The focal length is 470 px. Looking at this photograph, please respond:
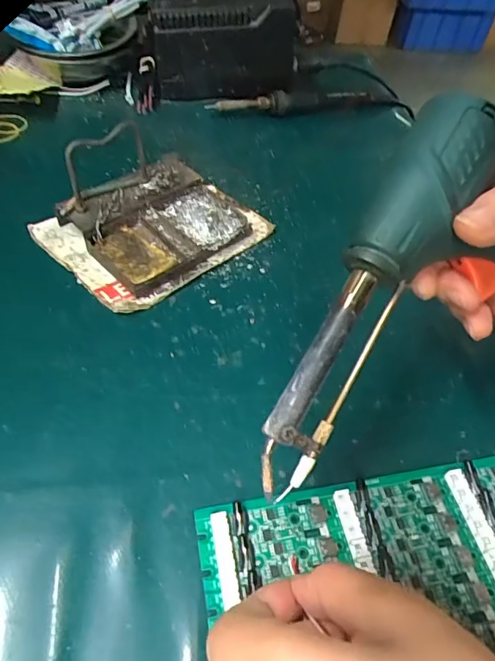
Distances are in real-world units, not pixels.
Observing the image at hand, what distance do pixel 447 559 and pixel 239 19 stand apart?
0.49m

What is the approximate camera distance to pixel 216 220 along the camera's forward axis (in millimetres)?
352

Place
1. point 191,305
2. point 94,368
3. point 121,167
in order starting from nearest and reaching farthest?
point 94,368, point 191,305, point 121,167

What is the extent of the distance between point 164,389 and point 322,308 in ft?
0.41

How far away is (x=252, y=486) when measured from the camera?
24.3 centimetres

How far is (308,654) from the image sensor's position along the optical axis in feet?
0.44

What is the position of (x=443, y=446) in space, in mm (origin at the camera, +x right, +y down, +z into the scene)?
(113, 67, 268)

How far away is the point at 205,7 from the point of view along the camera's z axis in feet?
1.49

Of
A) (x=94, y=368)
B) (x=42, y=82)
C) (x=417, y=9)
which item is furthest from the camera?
(x=417, y=9)

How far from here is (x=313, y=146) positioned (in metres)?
0.47

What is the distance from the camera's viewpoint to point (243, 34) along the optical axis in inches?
18.19

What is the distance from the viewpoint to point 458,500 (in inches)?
9.45

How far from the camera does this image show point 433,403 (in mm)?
286

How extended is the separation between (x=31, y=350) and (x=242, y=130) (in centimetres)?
30.1

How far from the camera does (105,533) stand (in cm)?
22.4

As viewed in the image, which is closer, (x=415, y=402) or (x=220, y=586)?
(x=220, y=586)

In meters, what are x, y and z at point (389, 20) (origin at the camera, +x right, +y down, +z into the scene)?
(0.716, -1.568, 2.352)

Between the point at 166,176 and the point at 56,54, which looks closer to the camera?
the point at 166,176

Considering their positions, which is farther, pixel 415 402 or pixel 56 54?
pixel 56 54

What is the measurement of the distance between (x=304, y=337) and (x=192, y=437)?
4.01 inches

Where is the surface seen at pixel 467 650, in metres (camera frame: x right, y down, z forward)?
(0.064, 0.092, 0.134)

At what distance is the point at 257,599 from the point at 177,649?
44mm

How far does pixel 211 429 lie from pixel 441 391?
145mm
